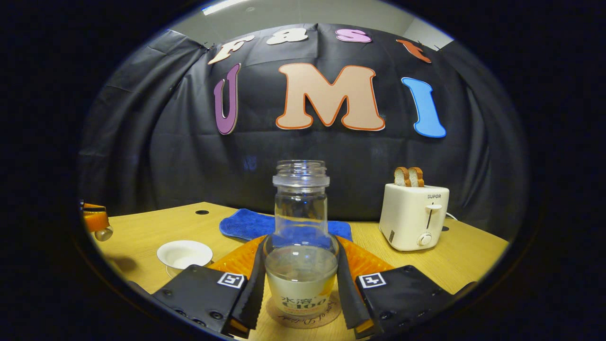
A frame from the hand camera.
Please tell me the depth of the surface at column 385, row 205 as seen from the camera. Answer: 48.2 centimetres
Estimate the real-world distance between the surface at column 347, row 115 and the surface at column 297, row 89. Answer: 24.6 centimetres
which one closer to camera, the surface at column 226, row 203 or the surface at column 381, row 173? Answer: the surface at column 381, row 173
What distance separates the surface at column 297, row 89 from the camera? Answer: 54.3 centimetres
